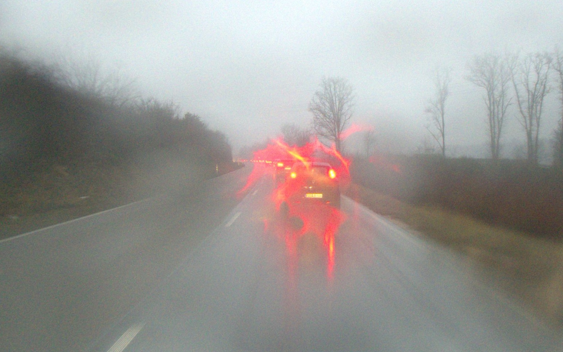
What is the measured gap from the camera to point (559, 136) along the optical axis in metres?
6.84

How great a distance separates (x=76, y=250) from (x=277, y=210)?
7.44m

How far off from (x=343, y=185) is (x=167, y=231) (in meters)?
5.77

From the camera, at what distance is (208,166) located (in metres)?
57.3

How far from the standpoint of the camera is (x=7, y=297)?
6695 millimetres

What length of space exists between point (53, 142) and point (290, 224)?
15.1m

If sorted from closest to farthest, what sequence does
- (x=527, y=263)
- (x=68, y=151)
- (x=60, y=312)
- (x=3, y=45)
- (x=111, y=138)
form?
(x=60, y=312), (x=527, y=263), (x=3, y=45), (x=68, y=151), (x=111, y=138)

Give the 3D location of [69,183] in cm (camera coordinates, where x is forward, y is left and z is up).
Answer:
(2446, 857, -28)

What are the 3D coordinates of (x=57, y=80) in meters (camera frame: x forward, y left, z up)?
(27.90, 10.35, 4.24)

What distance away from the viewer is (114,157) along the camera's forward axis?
110ft

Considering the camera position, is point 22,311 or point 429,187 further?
point 429,187

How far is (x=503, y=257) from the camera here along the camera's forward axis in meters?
9.20

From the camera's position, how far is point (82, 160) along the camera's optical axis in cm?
2865

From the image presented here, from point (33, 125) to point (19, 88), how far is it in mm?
1600

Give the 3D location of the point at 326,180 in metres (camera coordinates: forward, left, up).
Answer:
(16.78, -1.28, -0.11)

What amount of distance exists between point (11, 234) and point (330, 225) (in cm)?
818

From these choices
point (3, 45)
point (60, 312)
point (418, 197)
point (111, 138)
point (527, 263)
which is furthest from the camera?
point (111, 138)

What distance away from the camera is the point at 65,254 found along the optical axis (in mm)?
9682

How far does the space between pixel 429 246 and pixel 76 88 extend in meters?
26.7

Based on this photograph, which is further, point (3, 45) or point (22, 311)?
point (3, 45)

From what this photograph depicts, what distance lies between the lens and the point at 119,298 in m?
6.65

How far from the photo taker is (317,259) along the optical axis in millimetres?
16624

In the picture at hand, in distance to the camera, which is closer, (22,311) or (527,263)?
(22,311)
